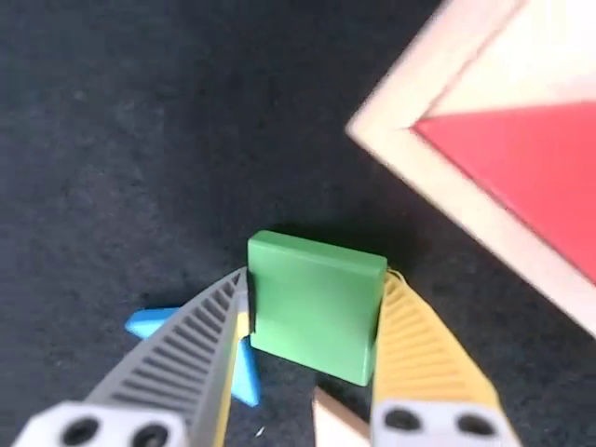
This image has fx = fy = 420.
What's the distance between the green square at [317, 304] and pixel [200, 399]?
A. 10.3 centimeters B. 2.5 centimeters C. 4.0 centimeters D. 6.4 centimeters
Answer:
C. 4.0 centimeters
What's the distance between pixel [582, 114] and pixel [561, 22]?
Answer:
2.0 centimeters.
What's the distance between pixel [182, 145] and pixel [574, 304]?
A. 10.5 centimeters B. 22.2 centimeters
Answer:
A. 10.5 centimeters
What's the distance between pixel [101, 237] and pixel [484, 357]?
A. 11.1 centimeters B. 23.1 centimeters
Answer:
A. 11.1 centimeters
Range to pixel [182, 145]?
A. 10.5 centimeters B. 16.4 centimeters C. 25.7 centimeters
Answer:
A. 10.5 centimeters
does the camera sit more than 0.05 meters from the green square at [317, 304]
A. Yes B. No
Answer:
A. Yes
